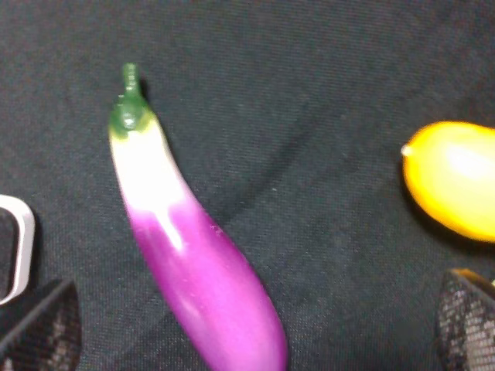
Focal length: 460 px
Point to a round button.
Not found.
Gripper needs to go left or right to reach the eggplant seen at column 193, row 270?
left
